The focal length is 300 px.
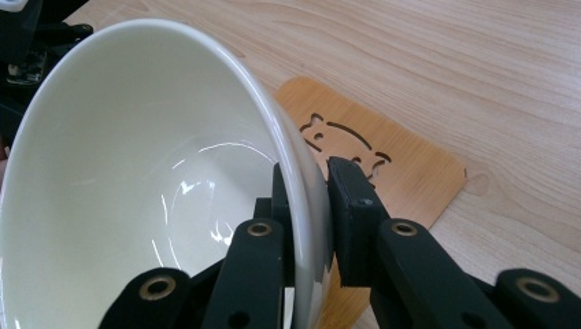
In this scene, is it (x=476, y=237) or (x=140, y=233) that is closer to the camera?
(x=476, y=237)

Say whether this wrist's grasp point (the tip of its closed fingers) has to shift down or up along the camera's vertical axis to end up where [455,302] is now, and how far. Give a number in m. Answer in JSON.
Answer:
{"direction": "down", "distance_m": 0.016}

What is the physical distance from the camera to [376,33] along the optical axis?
23.3 cm

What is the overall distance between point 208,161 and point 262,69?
0.108m

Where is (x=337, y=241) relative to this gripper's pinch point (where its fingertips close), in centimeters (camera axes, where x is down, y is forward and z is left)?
(1.6, -2.7, -0.5)

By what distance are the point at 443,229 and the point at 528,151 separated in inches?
2.58

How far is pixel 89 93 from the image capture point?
0.143 meters

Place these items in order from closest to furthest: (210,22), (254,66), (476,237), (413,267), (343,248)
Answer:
1. (413,267)
2. (343,248)
3. (476,237)
4. (254,66)
5. (210,22)

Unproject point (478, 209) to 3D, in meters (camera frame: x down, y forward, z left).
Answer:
(0.023, 0.155, -0.099)

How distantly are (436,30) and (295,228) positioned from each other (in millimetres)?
214

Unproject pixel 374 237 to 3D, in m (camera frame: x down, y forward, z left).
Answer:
(0.019, 0.075, -0.021)

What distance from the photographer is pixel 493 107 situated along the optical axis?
17.9 cm

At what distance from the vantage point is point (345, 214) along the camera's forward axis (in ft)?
0.254

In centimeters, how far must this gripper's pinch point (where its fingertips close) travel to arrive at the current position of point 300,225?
4.1

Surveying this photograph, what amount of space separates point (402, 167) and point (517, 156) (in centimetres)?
6.1

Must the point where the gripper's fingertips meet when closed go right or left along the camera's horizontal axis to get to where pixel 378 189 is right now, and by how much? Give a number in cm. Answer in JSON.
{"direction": "right", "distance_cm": 4.2}

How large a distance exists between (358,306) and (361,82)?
5.78 inches

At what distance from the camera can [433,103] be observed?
191mm

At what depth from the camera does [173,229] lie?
181mm

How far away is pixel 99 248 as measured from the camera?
0.564 feet

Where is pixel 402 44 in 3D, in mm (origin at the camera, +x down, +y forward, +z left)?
(-89, 221, -84)

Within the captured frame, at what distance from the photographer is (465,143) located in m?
0.173

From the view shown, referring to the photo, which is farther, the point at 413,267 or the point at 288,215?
the point at 288,215

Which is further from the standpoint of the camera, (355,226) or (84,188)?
(84,188)

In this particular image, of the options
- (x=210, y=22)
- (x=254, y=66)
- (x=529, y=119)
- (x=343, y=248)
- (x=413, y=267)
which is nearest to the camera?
(x=413, y=267)

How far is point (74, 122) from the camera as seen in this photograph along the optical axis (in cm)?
15.3

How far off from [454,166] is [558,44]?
11.2 cm
